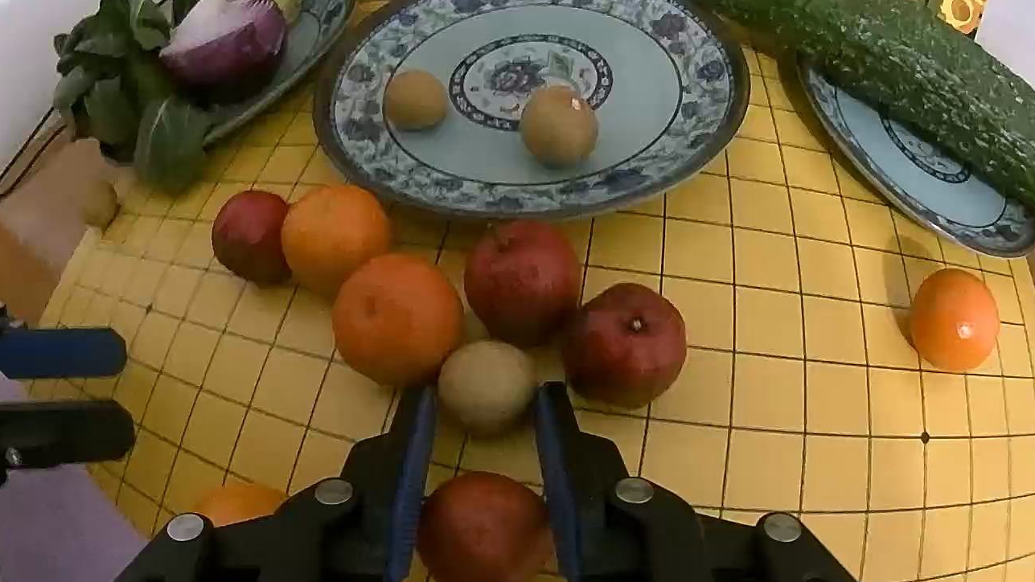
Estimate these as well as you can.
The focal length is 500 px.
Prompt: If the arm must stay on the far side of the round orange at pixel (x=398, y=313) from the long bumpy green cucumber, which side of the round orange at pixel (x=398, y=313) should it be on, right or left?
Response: left

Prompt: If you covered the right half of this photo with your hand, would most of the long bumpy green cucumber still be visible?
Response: no

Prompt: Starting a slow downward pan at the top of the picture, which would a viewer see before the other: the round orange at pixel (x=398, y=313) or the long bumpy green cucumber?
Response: the long bumpy green cucumber

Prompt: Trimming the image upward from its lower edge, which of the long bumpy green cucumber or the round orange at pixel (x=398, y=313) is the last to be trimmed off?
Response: the long bumpy green cucumber

